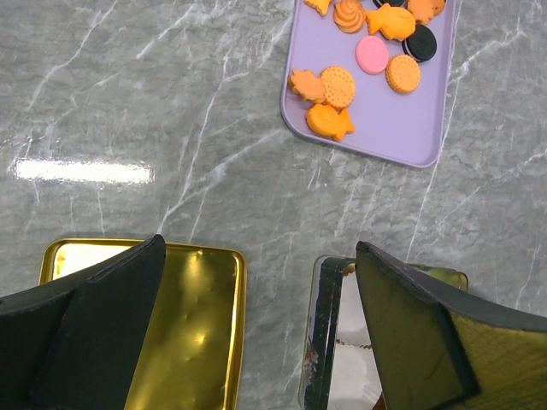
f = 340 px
(1) How far away from the viewer does the spot at (x=261, y=395) sit? No need to be exact.
Solution: 34 cm.
(2) Depth of the spot at (x=67, y=284) from the viewer? No need to be exact.
Solution: 9 cm.
(3) From the camera, how far is the spot at (x=301, y=160)? No need to be exact.
Solution: 37 cm.
(4) What distance separates the spot at (x=332, y=148) from the spot at (x=301, y=160)? No need to be exact.
Solution: 4 cm.
